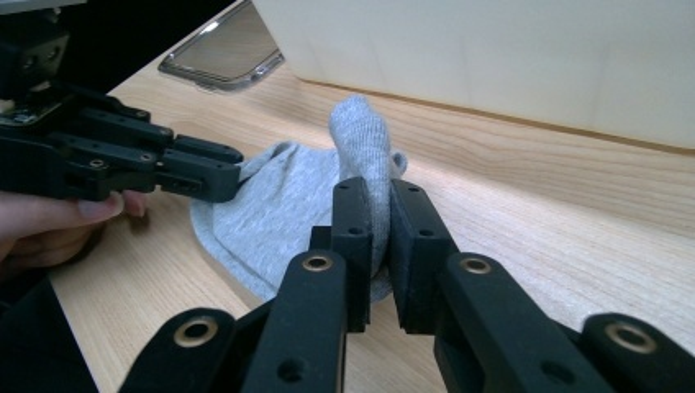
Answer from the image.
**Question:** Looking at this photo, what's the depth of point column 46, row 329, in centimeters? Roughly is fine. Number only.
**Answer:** 27

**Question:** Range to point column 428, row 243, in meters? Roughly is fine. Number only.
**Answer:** 0.08

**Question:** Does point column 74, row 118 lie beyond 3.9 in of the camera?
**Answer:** Yes.

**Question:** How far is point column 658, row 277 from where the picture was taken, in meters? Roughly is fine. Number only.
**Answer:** 0.12

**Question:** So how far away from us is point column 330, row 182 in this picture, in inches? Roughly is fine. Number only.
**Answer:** 8

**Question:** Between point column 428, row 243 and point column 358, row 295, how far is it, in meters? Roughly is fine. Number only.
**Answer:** 0.02

